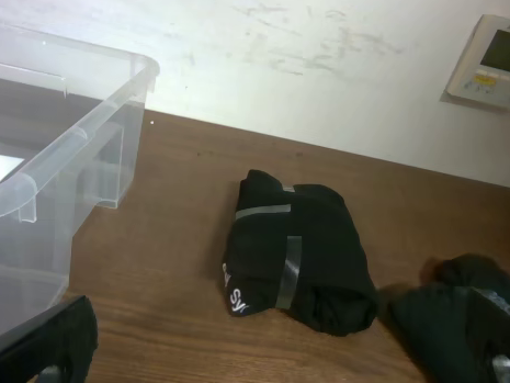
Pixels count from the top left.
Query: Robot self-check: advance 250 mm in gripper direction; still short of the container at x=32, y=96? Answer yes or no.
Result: yes
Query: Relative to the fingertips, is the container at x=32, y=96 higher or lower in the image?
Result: higher
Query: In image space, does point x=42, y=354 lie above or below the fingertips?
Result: below
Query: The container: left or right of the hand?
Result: left
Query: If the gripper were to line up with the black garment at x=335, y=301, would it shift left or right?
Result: right
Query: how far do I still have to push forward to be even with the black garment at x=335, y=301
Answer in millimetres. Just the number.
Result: 150
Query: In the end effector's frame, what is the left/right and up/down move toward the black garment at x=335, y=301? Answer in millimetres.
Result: right: 56 and down: 133
